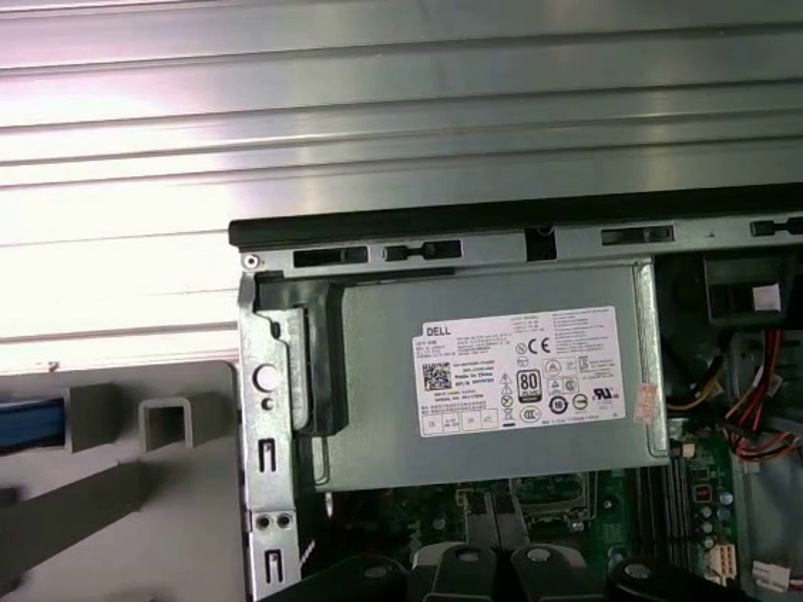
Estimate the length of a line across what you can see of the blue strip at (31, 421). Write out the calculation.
True span ≈ 2.5 cm
Opposite edges: (30, 402), (34, 447)
Span in pixels = √((34 − 30)² + (447 − 402)²) = 45 px
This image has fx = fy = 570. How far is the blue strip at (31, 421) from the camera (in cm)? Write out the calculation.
Depth = focal length × true span ÷ span in pixels = 570 × 2.5 ÷ 45 = 31.7 cm
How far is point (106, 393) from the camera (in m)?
0.35
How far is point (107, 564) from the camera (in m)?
0.35
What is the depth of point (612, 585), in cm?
9.6
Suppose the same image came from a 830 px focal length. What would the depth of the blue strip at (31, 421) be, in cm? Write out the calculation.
Depth = focal length × true span ÷ span in pixels = 830 × 2.5 ÷ 45 = 46.1 cm
